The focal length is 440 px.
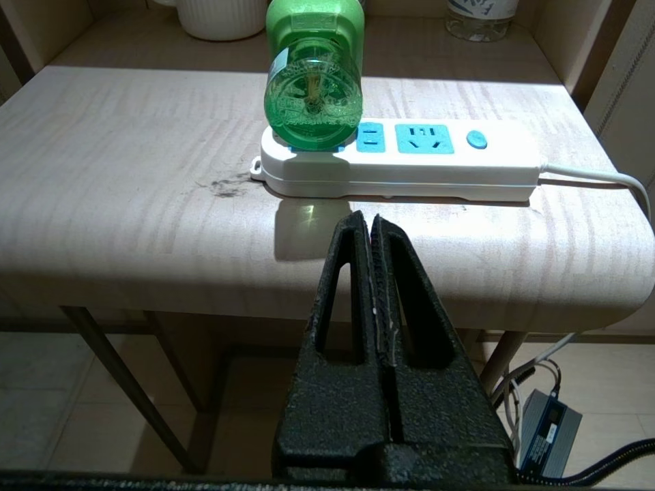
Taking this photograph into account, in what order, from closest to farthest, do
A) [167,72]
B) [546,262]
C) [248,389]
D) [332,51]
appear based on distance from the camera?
[332,51] → [546,262] → [167,72] → [248,389]

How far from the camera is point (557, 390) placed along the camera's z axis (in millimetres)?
1188

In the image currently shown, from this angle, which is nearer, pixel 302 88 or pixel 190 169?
pixel 302 88

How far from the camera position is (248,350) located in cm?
128.2

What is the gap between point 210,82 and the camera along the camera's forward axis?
395mm

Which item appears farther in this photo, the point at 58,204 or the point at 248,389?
the point at 248,389

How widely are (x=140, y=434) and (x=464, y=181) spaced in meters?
1.175

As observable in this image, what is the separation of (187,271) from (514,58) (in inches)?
14.66

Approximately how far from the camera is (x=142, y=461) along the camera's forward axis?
43.59 inches

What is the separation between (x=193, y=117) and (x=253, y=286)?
162 mm

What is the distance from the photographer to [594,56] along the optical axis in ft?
1.173

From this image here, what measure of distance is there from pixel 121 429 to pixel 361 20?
1273 mm

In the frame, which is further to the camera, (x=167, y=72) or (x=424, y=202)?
(x=167, y=72)

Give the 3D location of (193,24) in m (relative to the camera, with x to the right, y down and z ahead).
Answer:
(-0.138, -0.228, 0.449)

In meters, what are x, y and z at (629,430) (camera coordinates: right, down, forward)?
(0.828, 0.508, 1.183)

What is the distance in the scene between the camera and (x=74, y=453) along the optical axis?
1.125m

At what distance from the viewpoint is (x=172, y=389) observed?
1.215 metres

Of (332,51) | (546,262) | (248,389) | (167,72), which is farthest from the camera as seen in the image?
(248,389)

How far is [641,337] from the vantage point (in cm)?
131.3

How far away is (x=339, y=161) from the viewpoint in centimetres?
26.8

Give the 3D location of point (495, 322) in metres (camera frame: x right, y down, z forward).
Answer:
(0.111, 0.051, 0.290)

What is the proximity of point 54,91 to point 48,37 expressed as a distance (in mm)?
78

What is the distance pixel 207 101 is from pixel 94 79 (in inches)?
4.79
